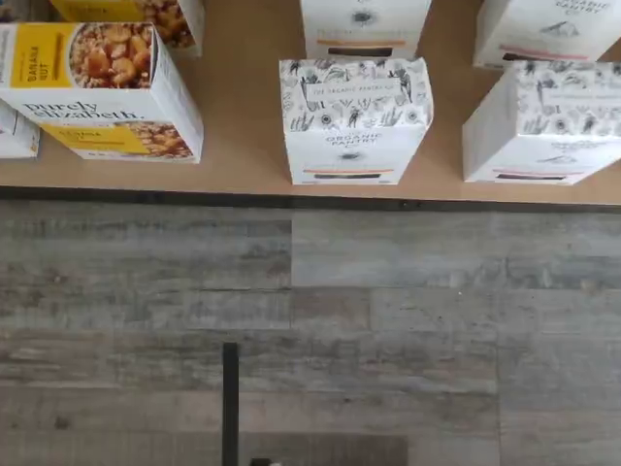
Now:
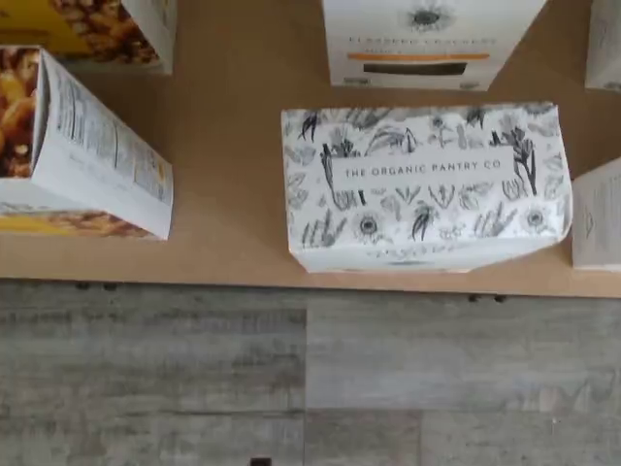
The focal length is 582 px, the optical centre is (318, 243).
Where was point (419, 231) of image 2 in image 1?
[352, 122]
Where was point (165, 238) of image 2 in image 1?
[197, 162]
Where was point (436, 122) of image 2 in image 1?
[361, 65]
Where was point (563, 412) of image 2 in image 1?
[465, 287]
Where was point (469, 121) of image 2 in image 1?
[377, 65]
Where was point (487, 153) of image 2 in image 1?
[386, 81]
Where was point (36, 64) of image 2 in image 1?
[150, 31]
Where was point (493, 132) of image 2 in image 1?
[389, 70]
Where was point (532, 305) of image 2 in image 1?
[445, 216]
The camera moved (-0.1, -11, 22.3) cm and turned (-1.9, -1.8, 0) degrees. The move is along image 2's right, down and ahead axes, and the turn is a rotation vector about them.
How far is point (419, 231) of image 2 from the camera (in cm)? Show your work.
Match in image 1: (352, 122)
Lens distortion: small
With the camera's turn undone = (352, 122) rotated by (1.9, 1.8, 0) degrees = (371, 101)
Parallax in y = 101 − 231 = -130 px
Pixels from centre = 101 − 243 = -142 px
Depth = (focal length × move down − pixels from centre × move ahead) / parallax = (582 × (-11) − (-142) × 22.3) / (-130) = (-6402 − (-3166.6)) / (-130) = -3235.4 / (-130) = 24.9 cm
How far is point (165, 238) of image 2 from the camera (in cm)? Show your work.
Match in image 1: (197, 162)
Lens distortion: small
With the camera's turn undone = (197, 162) rotated by (1.9, 1.8, 0) degrees = (215, 143)
Parallax in y = 143 − 238 = -95 px
Pixels from centre = 143 − 243 = -100 px
Depth = (focal length × move down − pixels from centre × move ahead) / parallax = (582 × (-11) − (-100) × 22.3) / (-95) = (-6402 − (-2230)) / (-95) = -4172 / (-95) = 43.9 cm
